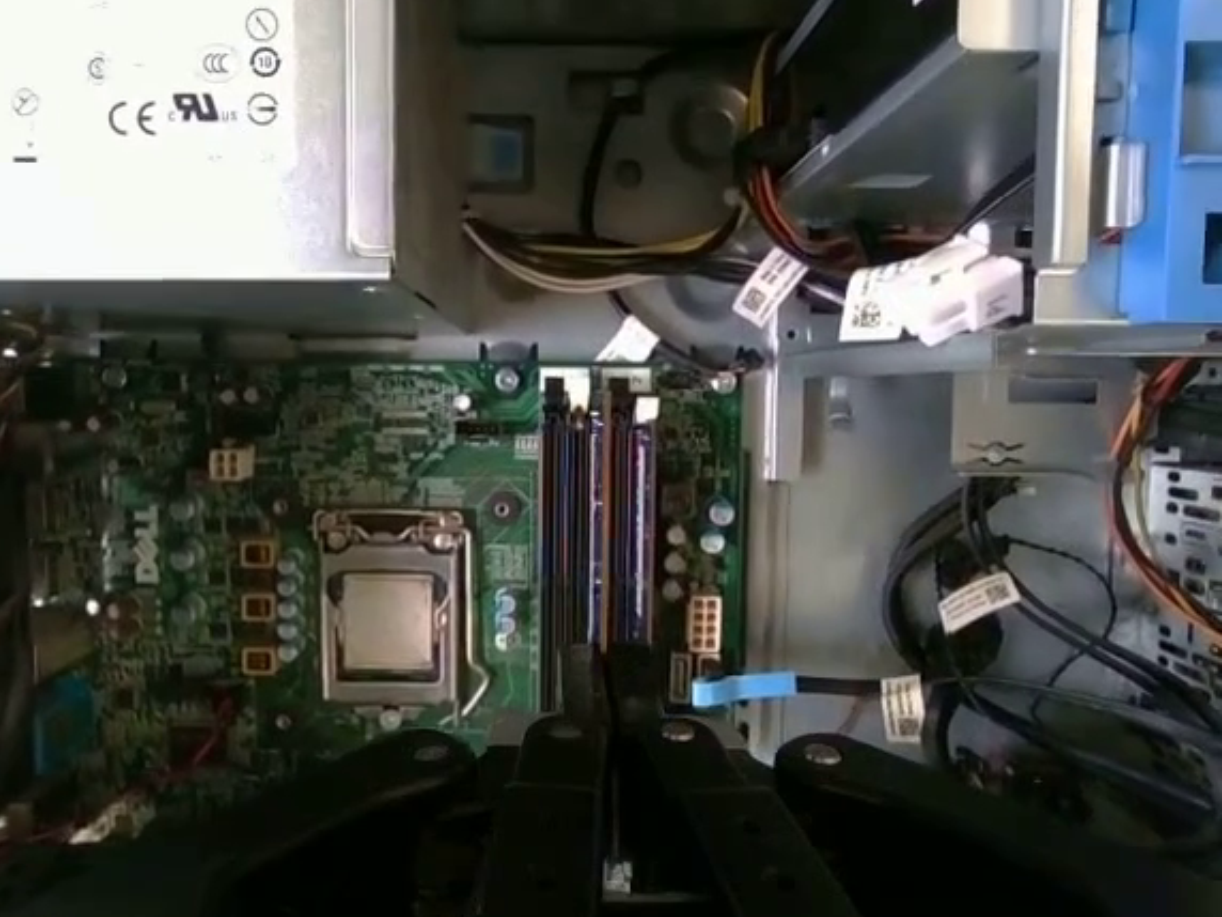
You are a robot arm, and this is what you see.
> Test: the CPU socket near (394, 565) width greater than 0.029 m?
Yes
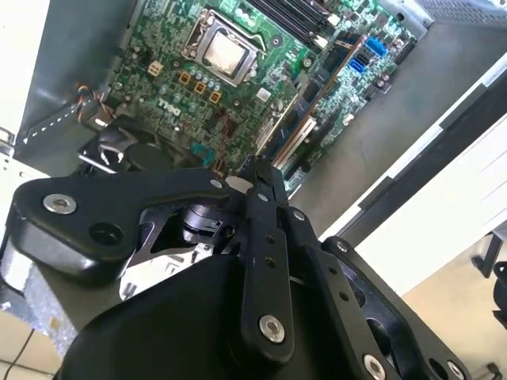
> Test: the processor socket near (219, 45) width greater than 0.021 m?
Yes
